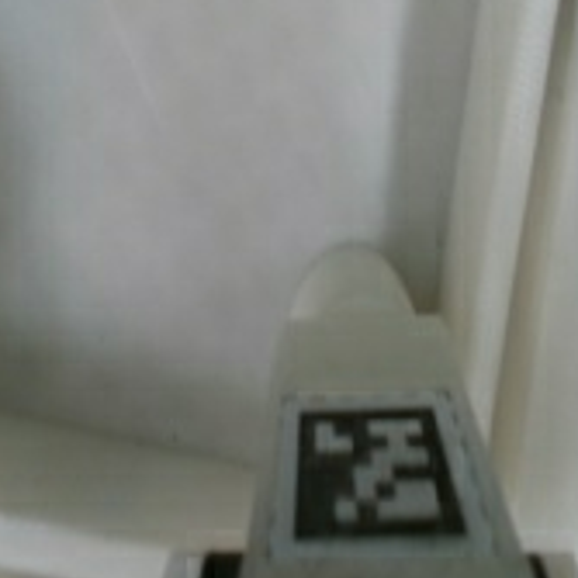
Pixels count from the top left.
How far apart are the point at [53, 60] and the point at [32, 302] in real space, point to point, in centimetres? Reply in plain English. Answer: The real-world distance between the point at [53, 60] and the point at [32, 302] is approximately 3.1 centimetres.
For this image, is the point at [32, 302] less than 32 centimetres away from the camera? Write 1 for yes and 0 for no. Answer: 1
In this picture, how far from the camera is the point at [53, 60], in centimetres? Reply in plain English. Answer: In camera coordinates, the point at [53, 60] has a depth of 12.2 centimetres.
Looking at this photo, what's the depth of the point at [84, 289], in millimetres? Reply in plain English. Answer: The estimated depth of the point at [84, 289] from the camera is 130 millimetres.
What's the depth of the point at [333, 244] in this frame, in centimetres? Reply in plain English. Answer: The point at [333, 244] appears at a camera distance of 12.8 centimetres.
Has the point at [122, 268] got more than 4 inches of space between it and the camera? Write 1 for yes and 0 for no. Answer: 1
